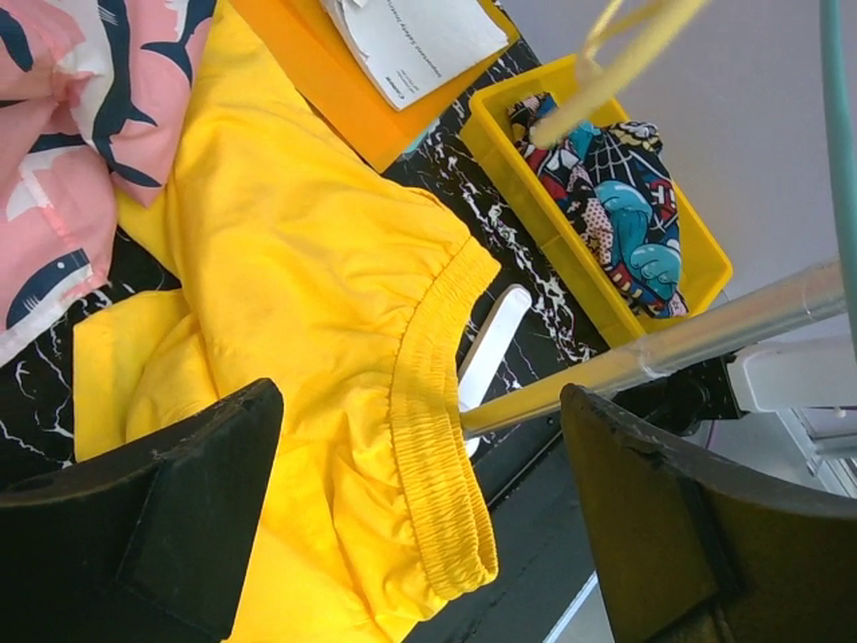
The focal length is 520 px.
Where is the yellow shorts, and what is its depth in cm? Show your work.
Position in the image: (331, 280)
Opposite edges: (85, 321), (465, 321)
Size in pixels = 465 − 85 = 380 px
Actual size ≈ 32.1 cm
Distance from the camera = focal length × actual size ÷ size in pixels = 520 × 32.1 ÷ 380 = 43.9 cm
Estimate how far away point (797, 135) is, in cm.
64.0
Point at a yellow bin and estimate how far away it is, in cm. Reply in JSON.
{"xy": [706, 267], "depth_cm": 72.2}
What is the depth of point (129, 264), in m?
0.41
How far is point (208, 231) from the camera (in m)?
0.39
